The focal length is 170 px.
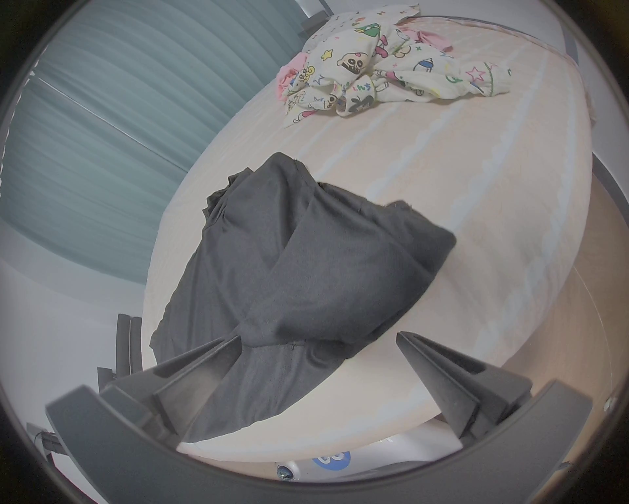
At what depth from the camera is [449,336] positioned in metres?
0.09

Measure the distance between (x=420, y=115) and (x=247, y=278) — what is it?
11.79 inches

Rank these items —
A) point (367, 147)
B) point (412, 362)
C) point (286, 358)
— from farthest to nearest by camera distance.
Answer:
1. point (367, 147)
2. point (286, 358)
3. point (412, 362)

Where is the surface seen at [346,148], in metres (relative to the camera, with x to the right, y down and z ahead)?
(0.041, -0.134, 0.198)

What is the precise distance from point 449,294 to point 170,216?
43.95 inches

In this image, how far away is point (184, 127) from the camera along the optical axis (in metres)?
0.94

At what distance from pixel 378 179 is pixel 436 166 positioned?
0.196 feet

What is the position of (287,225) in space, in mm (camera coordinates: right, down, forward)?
(-29, -28, 183)

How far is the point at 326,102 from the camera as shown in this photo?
214 millimetres

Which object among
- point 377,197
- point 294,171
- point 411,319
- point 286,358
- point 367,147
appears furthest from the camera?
point 294,171

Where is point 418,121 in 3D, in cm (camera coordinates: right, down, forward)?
(12.7, -15.9, 15.5)

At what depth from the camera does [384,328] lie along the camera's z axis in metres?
0.11

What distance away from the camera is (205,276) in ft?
0.84

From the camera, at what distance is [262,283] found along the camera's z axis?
0.18 meters

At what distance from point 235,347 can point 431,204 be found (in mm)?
175

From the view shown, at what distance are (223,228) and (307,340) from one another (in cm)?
23.8

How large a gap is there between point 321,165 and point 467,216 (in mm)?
177

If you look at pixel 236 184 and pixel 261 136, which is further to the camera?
pixel 261 136

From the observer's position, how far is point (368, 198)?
0.16m

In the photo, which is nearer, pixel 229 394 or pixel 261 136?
pixel 229 394

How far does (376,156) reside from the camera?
17.0cm

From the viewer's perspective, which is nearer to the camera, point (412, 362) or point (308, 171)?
point (412, 362)

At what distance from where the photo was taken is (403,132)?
161mm
